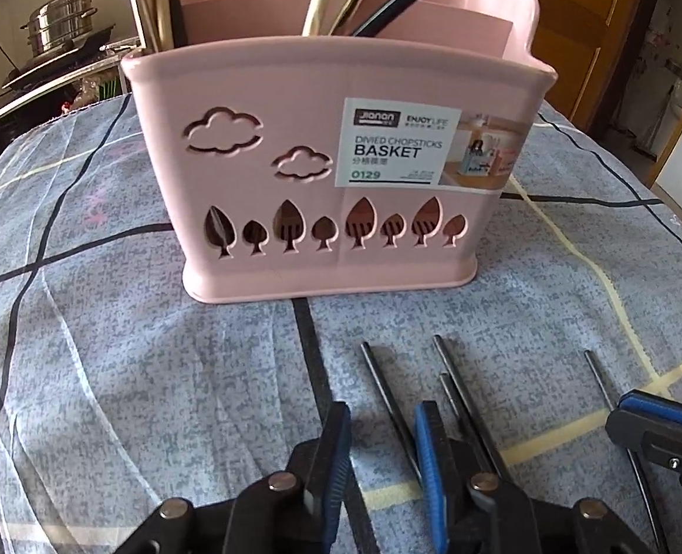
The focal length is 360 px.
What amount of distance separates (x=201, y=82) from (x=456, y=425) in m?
0.14

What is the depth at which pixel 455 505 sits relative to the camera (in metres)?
0.07

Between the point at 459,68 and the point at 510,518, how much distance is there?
121 mm

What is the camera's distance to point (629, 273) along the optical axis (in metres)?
0.18

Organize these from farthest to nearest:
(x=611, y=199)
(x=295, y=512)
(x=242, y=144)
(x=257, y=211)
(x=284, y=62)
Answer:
(x=611, y=199) → (x=257, y=211) → (x=242, y=144) → (x=284, y=62) → (x=295, y=512)

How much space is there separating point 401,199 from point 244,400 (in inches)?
3.76

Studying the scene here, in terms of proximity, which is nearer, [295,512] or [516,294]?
[295,512]

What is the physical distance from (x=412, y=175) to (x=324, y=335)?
7.2cm

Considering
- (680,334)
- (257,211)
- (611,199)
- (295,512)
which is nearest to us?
(295,512)

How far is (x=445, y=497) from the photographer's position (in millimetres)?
67

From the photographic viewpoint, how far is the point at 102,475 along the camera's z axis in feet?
0.32

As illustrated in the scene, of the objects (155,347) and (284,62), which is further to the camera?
(155,347)

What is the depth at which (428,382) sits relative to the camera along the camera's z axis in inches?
5.23

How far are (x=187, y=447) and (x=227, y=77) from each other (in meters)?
0.12

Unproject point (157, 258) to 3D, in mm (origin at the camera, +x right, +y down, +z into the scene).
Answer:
(-96, -12, 171)

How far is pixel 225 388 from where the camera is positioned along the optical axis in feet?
0.42

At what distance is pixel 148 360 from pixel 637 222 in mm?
360

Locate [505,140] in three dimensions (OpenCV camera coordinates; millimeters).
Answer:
(58, -51, 115)

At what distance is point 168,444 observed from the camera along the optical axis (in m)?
0.11

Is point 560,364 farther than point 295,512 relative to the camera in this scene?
Yes

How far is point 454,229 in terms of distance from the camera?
0.499ft

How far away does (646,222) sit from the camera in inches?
9.27

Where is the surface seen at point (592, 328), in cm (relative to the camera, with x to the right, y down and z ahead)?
(13.0, 2.4, 15.4)
